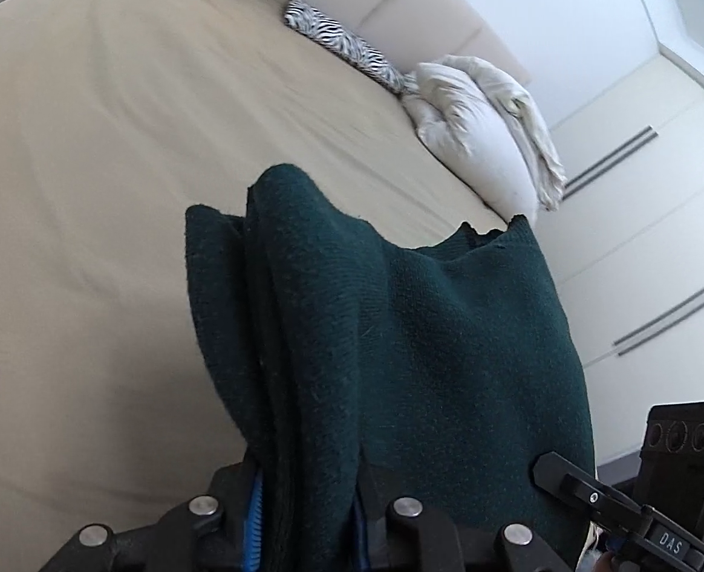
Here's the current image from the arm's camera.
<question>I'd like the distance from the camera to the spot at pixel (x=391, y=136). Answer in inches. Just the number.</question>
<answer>38.7</answer>
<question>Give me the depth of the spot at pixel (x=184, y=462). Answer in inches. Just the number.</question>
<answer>7.2</answer>
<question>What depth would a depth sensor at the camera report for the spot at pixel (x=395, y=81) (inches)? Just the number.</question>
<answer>57.5</answer>
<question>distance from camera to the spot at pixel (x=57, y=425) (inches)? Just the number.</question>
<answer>5.5</answer>
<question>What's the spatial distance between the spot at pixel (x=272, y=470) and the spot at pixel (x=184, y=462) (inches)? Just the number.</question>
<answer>5.3</answer>
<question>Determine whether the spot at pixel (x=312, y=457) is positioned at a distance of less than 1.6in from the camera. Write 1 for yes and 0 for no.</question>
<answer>0</answer>
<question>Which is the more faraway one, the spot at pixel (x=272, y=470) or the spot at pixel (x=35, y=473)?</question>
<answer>spot at pixel (x=35, y=473)</answer>
